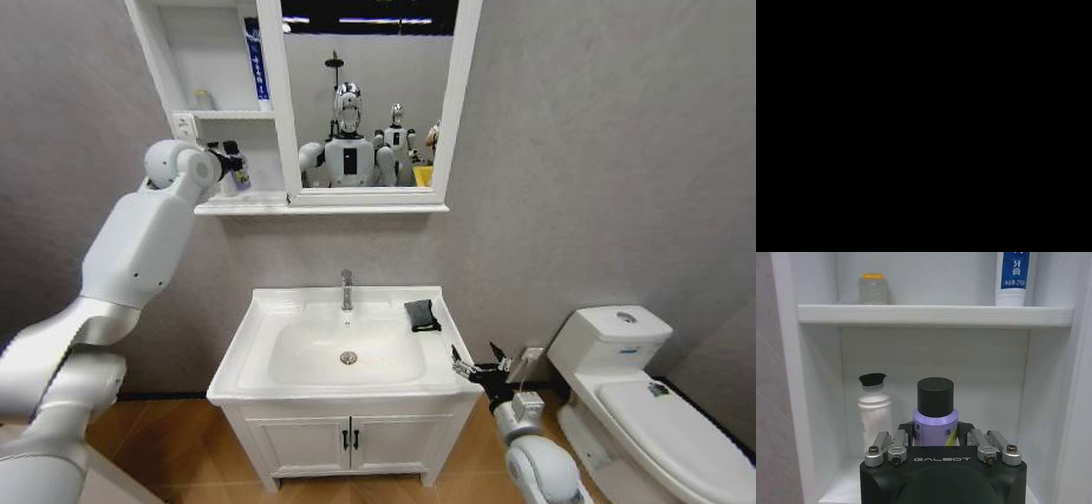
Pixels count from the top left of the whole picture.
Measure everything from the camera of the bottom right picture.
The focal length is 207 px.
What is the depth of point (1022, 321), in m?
0.194
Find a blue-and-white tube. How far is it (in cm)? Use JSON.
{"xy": [1012, 275], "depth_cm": 22.5}
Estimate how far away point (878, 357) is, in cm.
29.4
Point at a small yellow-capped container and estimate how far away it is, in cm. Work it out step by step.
Location: (872, 288)
Opposite edges: (859, 288), (888, 288)
Span in pixels = 888 - 859 = 29 px
Real span ≈ 3.6 cm
Distance from the camera = focal length × real span / span in pixels = 207 × 3.6 / 29 = 25.7 cm
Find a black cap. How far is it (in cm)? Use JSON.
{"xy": [872, 379], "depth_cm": 23.7}
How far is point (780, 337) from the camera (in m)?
0.301
